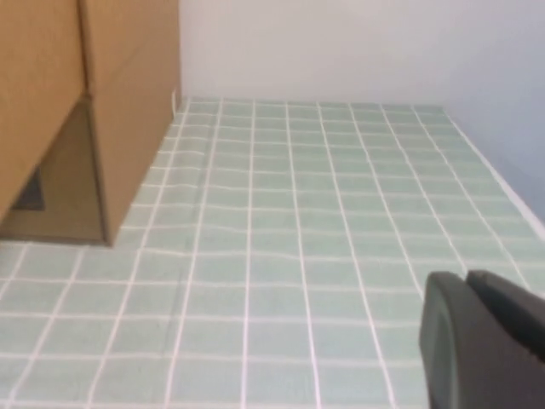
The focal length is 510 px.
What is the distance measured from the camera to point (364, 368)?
352 millimetres

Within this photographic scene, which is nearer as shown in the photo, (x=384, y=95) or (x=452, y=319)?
(x=452, y=319)

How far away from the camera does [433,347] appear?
0.110 meters

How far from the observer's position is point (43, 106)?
0.313 meters

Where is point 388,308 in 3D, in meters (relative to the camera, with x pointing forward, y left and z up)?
(0.403, -0.096, -0.077)

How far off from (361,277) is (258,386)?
14.2cm

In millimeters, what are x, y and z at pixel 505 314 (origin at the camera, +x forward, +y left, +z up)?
(92, -43, -19)

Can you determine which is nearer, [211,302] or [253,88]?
[211,302]

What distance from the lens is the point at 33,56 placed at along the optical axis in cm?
29.8

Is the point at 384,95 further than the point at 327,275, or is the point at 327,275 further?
the point at 384,95

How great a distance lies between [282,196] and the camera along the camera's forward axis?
535mm

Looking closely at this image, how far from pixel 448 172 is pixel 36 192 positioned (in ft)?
1.428

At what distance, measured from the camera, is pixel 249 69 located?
72.2cm

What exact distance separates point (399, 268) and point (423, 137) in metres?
0.285

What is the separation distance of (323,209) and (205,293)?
0.167 meters

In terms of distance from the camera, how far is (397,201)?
53.7cm

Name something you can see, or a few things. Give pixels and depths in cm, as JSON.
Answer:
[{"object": "white wall", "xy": [306, 47], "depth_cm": 70.3}]

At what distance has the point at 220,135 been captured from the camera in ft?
2.131
